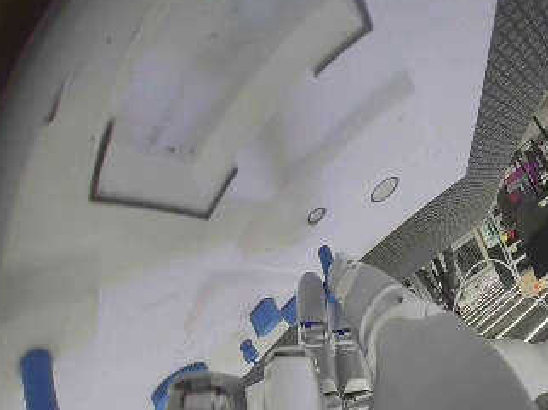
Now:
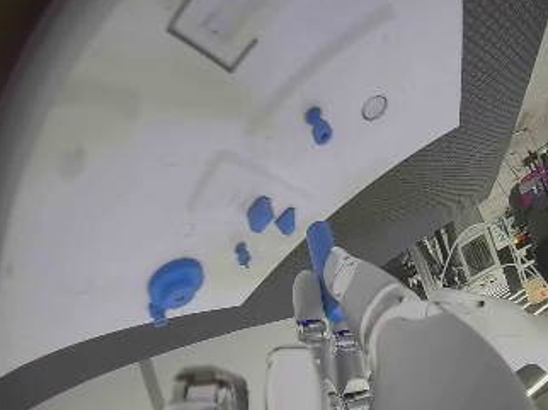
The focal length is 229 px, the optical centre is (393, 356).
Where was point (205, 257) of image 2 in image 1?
[209, 359]
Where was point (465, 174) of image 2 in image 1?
[465, 208]
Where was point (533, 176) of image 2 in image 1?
[519, 174]
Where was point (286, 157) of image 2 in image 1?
[288, 259]
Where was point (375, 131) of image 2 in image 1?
[383, 207]
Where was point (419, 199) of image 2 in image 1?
[420, 241]
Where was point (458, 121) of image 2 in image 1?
[465, 171]
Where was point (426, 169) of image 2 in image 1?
[429, 217]
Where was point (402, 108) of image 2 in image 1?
[413, 178]
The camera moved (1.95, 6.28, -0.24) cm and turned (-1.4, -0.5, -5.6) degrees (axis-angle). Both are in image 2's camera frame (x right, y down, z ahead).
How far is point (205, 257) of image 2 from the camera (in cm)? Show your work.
In image 1: (209, 359)
Lens distortion: too large to triangulate
Depth by eye ~ 18.3 cm
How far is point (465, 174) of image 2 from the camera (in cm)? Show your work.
In image 1: (465, 208)
Lens distortion: too large to triangulate
Depth by eye ~ 35.5 cm
